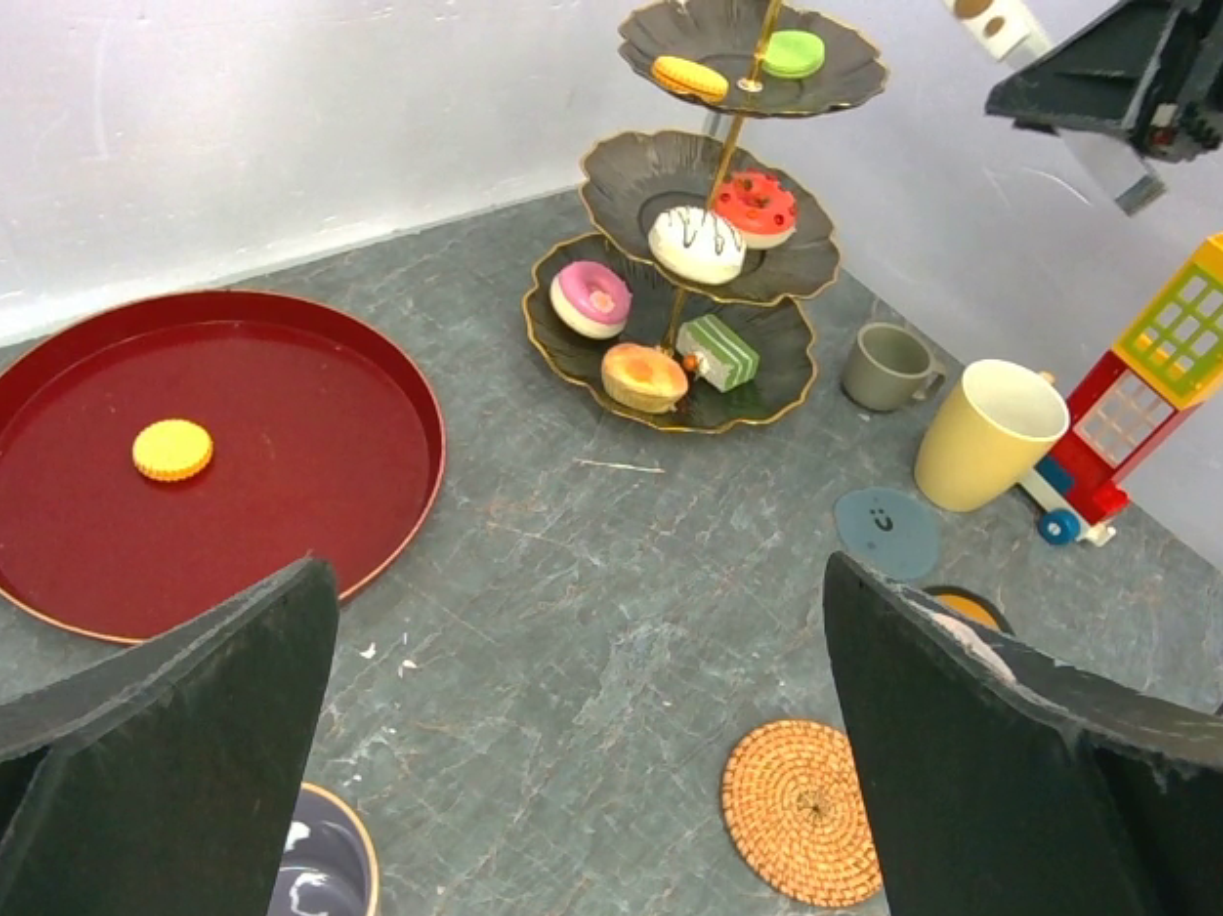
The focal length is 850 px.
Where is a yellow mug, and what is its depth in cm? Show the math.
Location: (1003, 415)
Edges: (928, 499), (1038, 374)
Span in the image = √((1038 - 928)² + (499 - 374)²) = 167 px
Physical span ≈ 12.1 cm
Distance from the camera = focal length · physical span / span in the image = 850 · 12.1 / 167 = 61.6 cm
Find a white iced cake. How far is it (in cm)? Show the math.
Location: (698, 245)
Edges: (654, 226), (742, 264)
Span in the image = √((742 - 654)² + (264 - 226)²) = 96 px
Physical span ≈ 6.5 cm
Distance from the camera = focal length · physical span / span in the image = 850 · 6.5 / 96 = 57.6 cm
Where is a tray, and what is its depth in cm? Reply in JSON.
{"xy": [116, 551], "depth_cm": 51.6}
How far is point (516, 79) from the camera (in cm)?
76.0
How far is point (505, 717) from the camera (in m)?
0.50
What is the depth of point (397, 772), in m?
0.47
